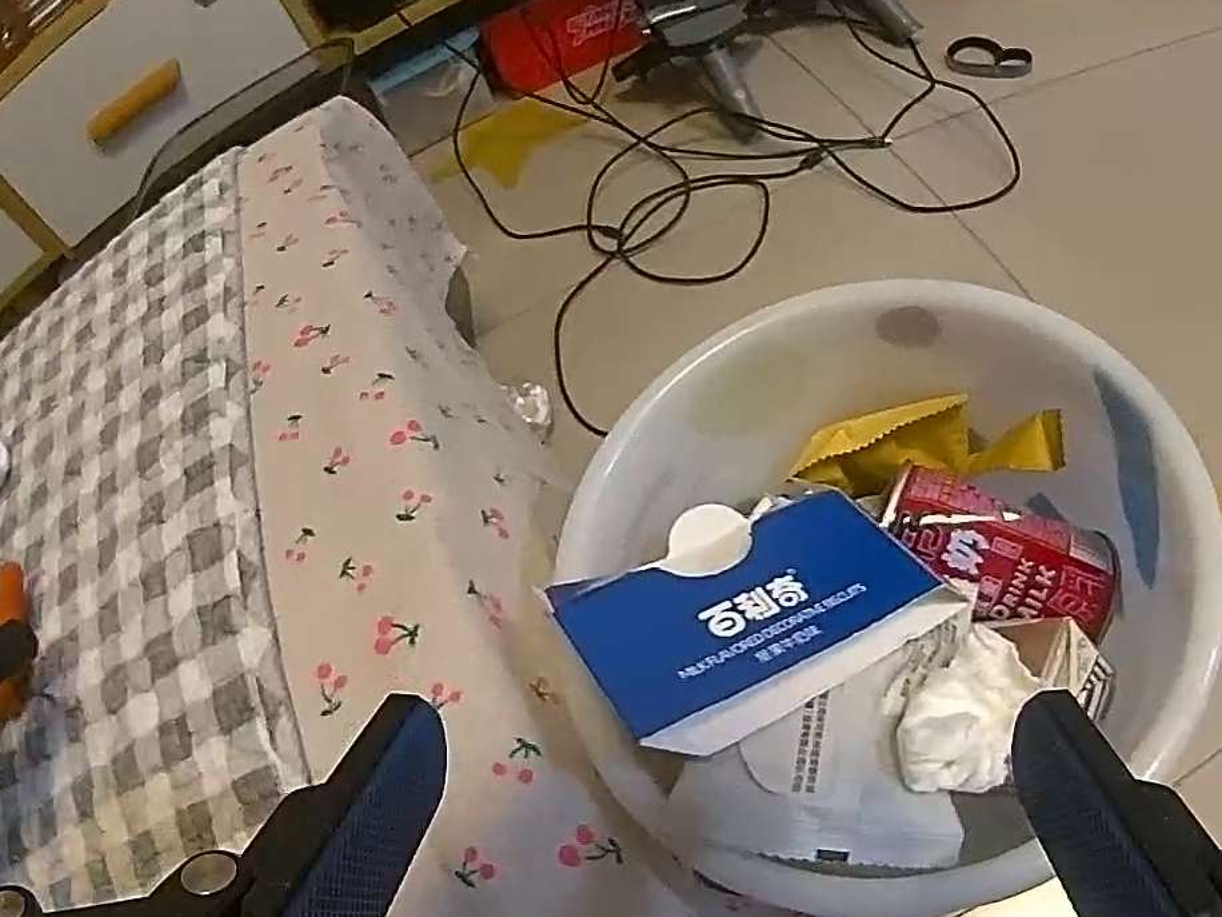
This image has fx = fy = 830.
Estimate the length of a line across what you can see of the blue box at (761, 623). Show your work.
Physical size: about 9.3 cm
Edge pixels: (596, 682), (923, 567)
Size in the image = sqrt((923 - 596)^2 + (682 - 567)^2) = 347 px
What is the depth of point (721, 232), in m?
0.748
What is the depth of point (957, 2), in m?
0.869
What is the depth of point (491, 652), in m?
0.234
